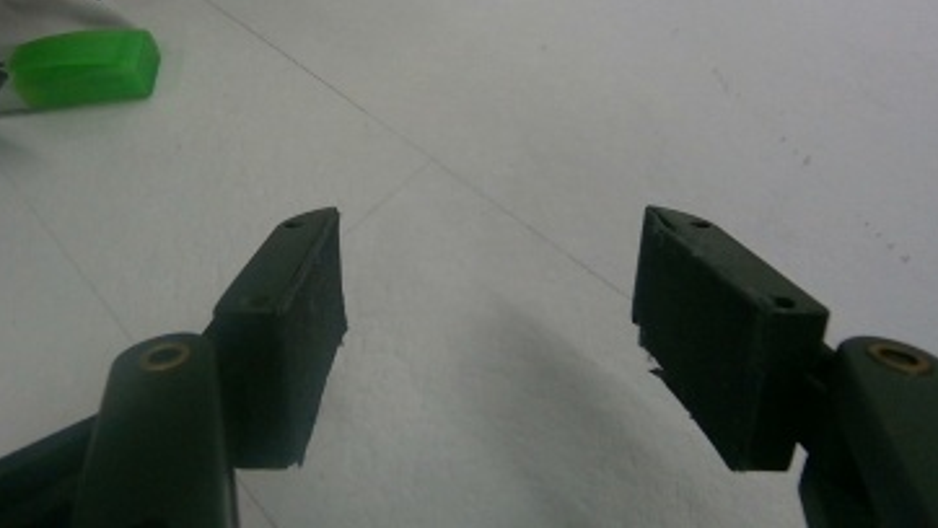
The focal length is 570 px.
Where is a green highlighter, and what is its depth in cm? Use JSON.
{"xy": [86, 68], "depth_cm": 18.0}
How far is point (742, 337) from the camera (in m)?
0.072
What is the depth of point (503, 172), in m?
0.167
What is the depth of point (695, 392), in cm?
8.4
